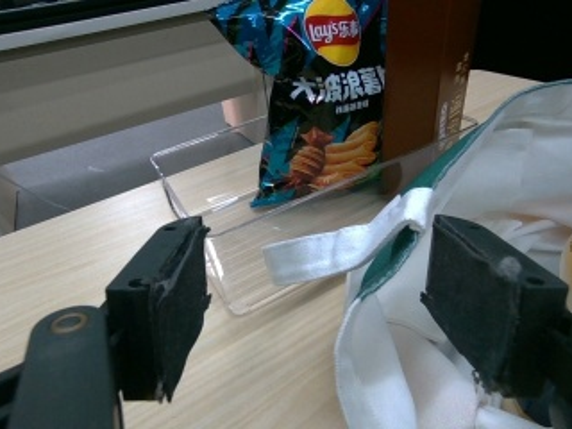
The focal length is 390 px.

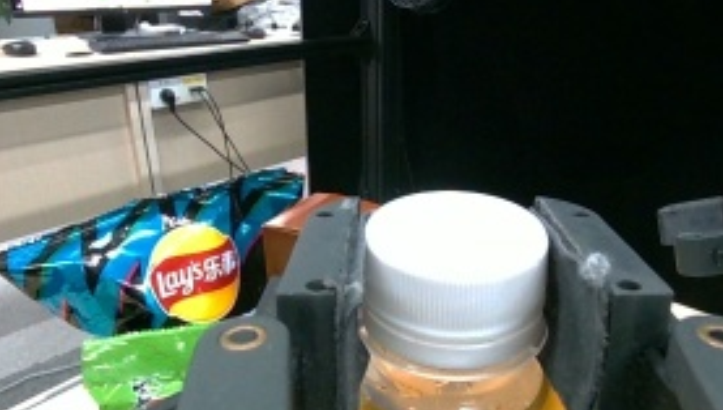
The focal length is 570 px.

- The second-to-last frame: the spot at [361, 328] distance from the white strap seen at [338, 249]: 4.1 cm
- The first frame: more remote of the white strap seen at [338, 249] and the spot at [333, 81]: the spot at [333, 81]
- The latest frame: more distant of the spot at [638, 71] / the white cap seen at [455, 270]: the spot at [638, 71]
